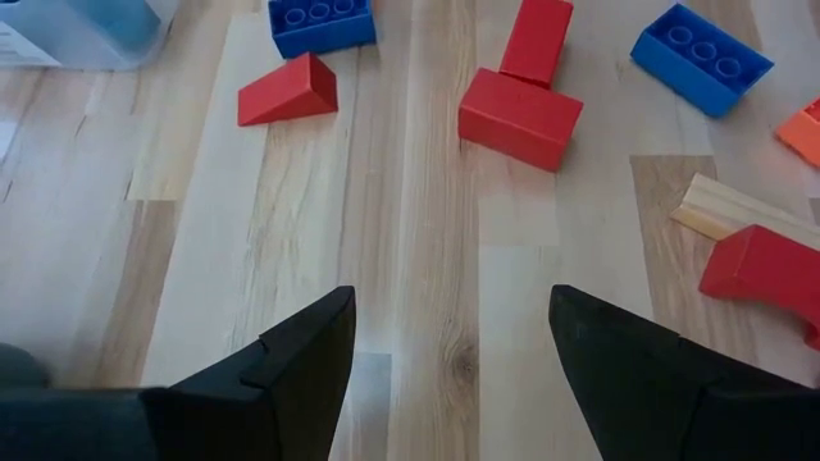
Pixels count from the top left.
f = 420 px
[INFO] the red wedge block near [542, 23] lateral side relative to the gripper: Right.
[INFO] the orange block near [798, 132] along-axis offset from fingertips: 5 in.
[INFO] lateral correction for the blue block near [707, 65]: Right 6 in.
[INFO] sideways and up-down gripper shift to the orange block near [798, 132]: Right 8 in, then up 1 in.
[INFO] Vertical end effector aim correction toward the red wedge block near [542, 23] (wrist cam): Up.
